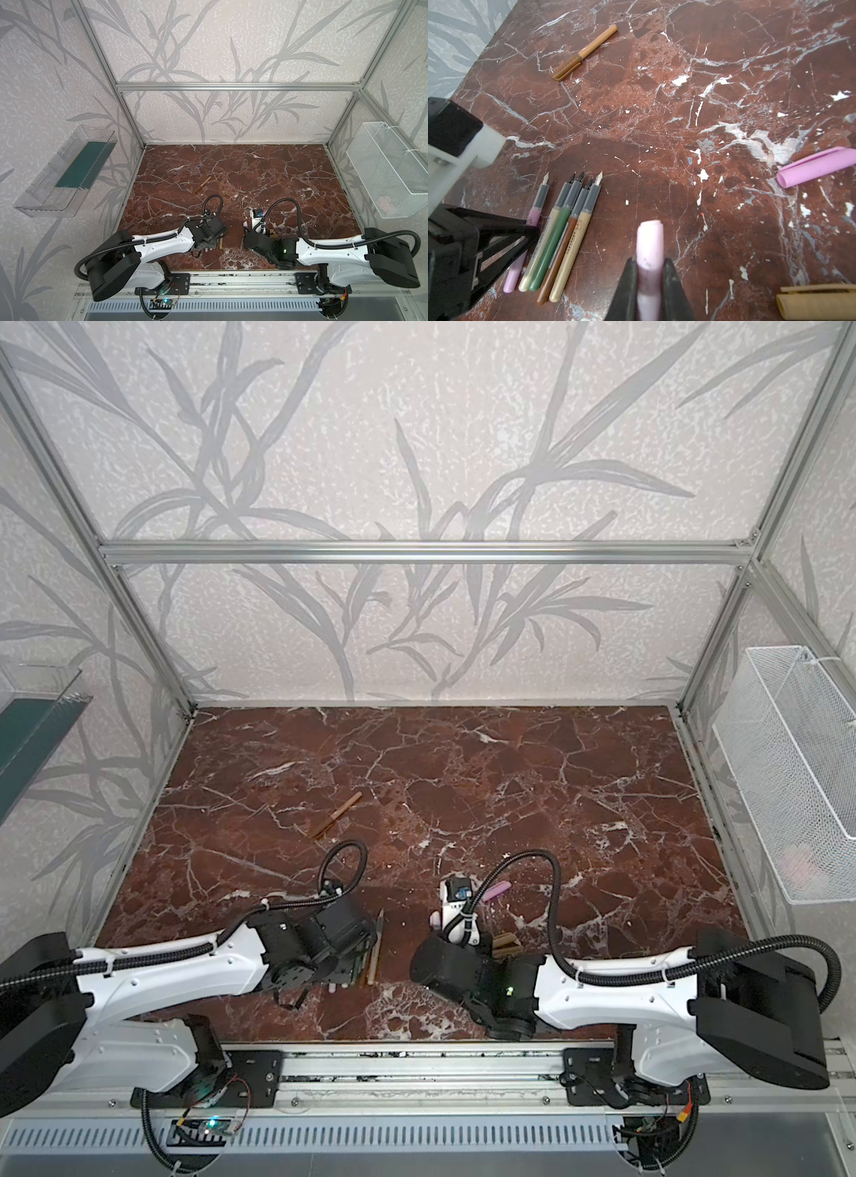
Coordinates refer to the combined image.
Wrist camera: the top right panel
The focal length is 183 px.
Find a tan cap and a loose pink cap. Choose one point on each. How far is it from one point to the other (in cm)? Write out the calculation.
Tan cap: pixel (833, 301), depth ≈ 11.6 cm
Loose pink cap: pixel (818, 167), depth ≈ 14.6 cm
Difference across the image ≈ 8.1 cm
Depth difference = 14.6 - 11.6 = 3.0 cm
Straight-line distance = √(difference across the image² + depth difference²) = √(8.1² + 3.0²) = 8.6 cm
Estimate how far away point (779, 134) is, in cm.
17.5
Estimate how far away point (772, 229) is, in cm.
14.8
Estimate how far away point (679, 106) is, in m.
0.222
